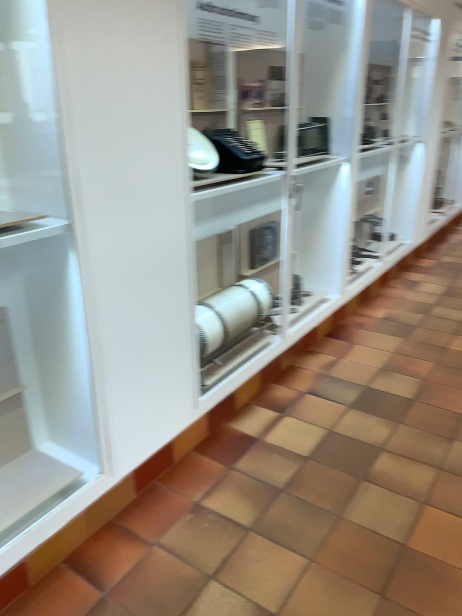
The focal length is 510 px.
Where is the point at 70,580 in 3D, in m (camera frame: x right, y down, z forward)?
(-0.54, 0.94, 1.72)

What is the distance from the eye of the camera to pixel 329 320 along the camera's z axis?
12.1 ft

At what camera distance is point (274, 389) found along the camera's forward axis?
2836 millimetres

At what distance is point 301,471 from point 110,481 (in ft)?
2.63

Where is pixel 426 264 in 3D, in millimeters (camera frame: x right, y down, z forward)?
(1894, -353, 4941)

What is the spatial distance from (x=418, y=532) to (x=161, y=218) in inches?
59.8

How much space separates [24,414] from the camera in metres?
2.02

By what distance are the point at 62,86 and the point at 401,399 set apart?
2.20m

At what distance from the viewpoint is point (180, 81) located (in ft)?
5.96

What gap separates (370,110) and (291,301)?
1360 mm

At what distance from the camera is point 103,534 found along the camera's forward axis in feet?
6.25

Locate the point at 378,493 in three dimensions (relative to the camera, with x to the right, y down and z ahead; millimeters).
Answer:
(601, 781, 2078)

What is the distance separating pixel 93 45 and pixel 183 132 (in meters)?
0.46

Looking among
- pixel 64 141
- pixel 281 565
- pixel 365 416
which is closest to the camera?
pixel 64 141

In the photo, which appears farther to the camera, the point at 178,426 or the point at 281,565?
the point at 178,426

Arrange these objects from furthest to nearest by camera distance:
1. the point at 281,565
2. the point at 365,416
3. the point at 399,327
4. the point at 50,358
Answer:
the point at 399,327 → the point at 365,416 → the point at 50,358 → the point at 281,565

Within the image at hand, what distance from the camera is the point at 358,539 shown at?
6.10ft

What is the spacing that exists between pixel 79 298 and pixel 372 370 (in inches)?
75.6

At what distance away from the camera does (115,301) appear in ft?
5.98

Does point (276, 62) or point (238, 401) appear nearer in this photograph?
point (238, 401)

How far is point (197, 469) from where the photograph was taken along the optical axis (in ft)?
7.34

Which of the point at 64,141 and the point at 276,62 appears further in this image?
the point at 276,62

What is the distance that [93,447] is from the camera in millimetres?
1974
